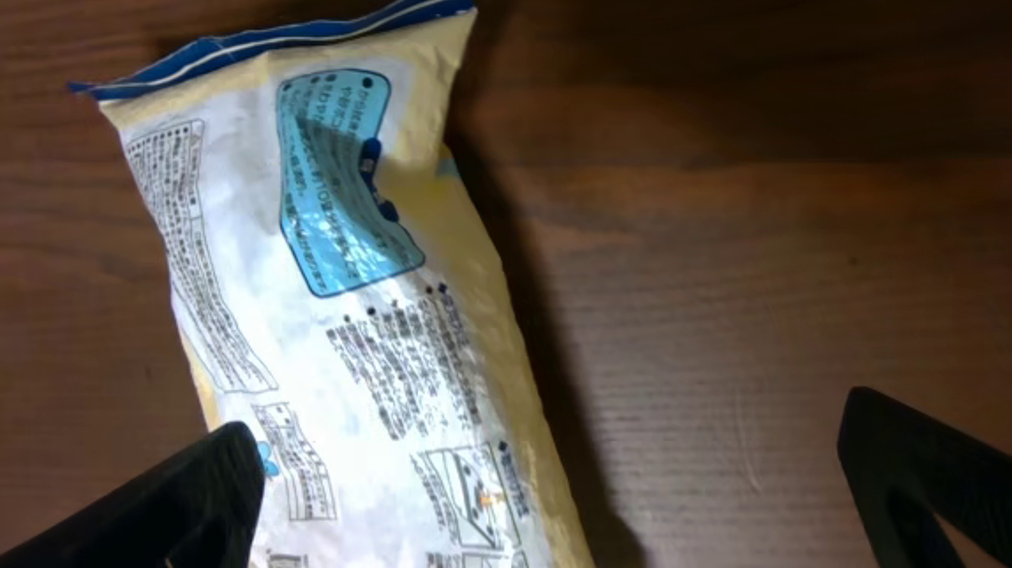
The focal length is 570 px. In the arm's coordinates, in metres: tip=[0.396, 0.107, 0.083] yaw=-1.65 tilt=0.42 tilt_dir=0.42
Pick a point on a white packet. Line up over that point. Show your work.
White packet: at (353, 344)
Where the gripper would land: (591, 339)
Gap right in the image ≈ -0.057 m
Gap up in the image ≈ 0.006 m
Image right, in the arm's axes = (cos(yaw), sin(yaw)) = (cos(-1.65), sin(-1.65)) = (-0.079, -0.997)
Image up, in the arm's axes = (-sin(yaw), cos(yaw)) = (0.997, -0.079)
Move = gap right · image right + gap up · image up = -0.057 · (-0.079, -0.997) + 0.006 · (0.997, -0.079) = (0.010, 0.056) m
New position = tip + move = (0.396, 0.107) + (0.010, 0.056) = (0.406, 0.163) m
Distance to move = √(0.010² + 0.056²) = 0.057 m
Lined up to begin with (within 0.02 m)? 0.057 ≥ 0.02, so no
